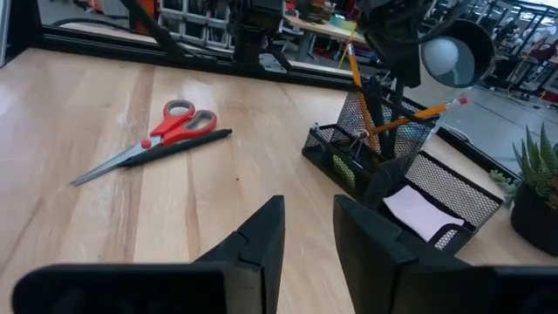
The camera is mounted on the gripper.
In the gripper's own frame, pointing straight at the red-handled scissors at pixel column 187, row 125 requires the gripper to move down.
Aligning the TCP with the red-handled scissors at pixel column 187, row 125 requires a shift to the left.
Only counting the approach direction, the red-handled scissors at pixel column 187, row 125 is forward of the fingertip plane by 10 in.
